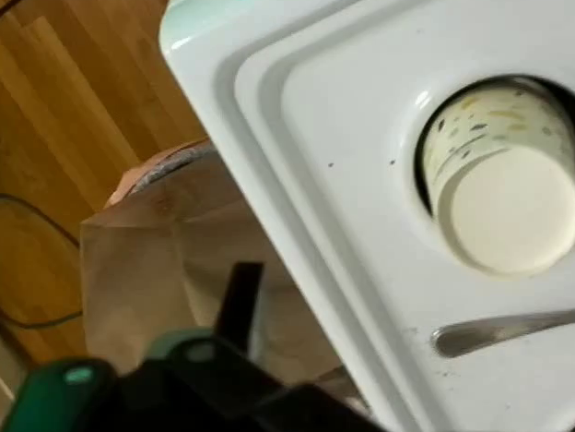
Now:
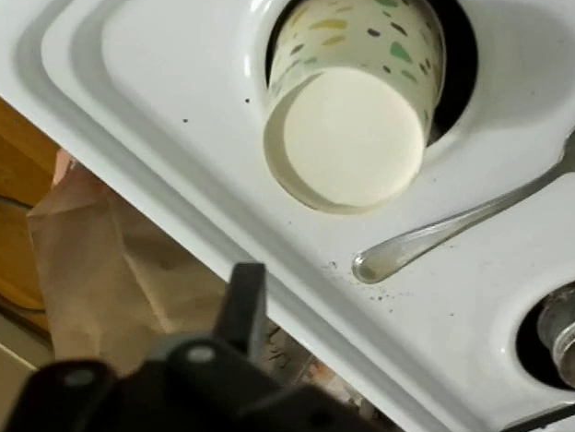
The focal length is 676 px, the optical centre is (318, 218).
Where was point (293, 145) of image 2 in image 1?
[460, 203]
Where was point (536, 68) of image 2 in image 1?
out of view
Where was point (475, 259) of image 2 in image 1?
[544, 360]
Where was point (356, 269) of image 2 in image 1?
[432, 340]
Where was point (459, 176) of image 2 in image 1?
[554, 279]
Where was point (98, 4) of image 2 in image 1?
[303, 47]
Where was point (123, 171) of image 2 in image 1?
[267, 193]
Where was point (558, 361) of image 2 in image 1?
out of view
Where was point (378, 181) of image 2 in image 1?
[525, 254]
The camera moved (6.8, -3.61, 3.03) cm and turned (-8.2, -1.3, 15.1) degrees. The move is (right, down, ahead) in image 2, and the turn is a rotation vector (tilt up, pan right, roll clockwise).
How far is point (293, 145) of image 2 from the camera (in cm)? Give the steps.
Match in image 1: (460, 203)
Lens distortion: small
Without the rotation = (460, 203) rotated by (8.2, 1.3, -15.1) degrees = (457, 66)
Parallax in x = 457 - 293 = 164 px
Pixels from centre = 457 - 318 = 139 px
Depth = (focal length * move right - pixels from centre * move ahead) / parallax = (676 * 6.8 - 139 * 3.03) / 164 = (4596.8 - 421.17) / 164 = 4175.63 / 164 = 25.5 cm
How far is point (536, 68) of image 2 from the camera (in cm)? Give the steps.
Match in image 1: out of view, so can't triangulate
Depth by eye ≈ 31.9 cm
